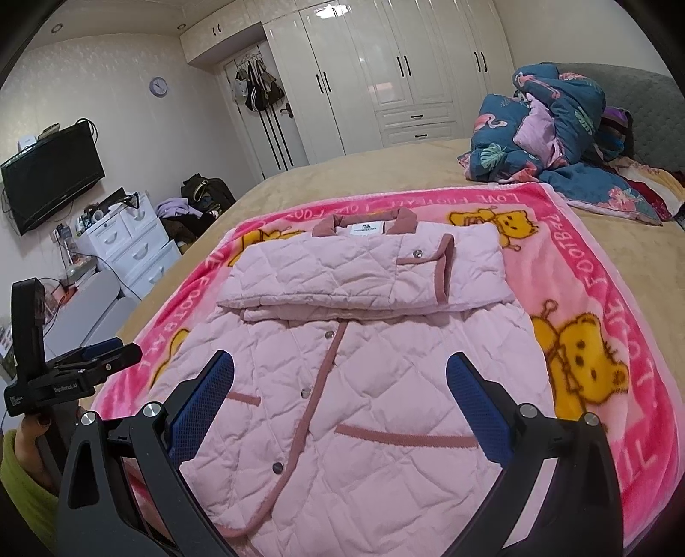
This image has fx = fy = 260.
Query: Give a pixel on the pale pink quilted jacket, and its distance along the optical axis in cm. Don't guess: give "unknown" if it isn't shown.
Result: column 364, row 386, 28.0 cm
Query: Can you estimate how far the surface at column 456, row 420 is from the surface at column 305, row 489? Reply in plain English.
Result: The distance from the surface at column 305, row 489 to the surface at column 456, row 420 is 15.8 cm.
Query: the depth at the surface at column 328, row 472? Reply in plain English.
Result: The depth of the surface at column 328, row 472 is 20.0 cm.
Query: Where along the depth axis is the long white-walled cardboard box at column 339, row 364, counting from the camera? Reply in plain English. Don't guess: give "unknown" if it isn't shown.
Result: unknown
